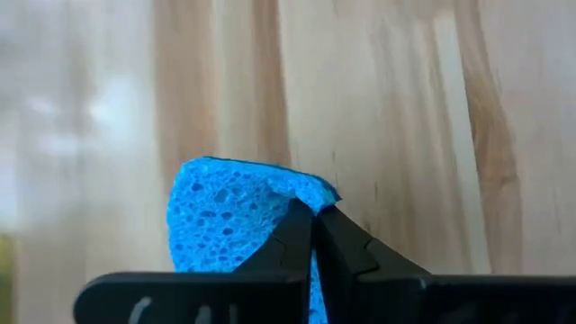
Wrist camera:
Please give distance of the surface at x=413, y=252 from the sponge near x=233, y=216. A rough figure will do.
Answer:
9 cm
Can you tell how far the surface at x=413, y=252 is from the camera? A rough figure will do.
Answer:
14 cm
Estimate the camera's range to the sponge near x=233, y=216. A rough figure will do.
Answer:
11 cm
quick q: the surface at x=518, y=47 under 7.5 cm from the cam? Return a boolean.
Answer:
false
Is the gap between the camera and the surface at x=51, y=33 smaller than 40 cm? Return a boolean.
Answer:
true
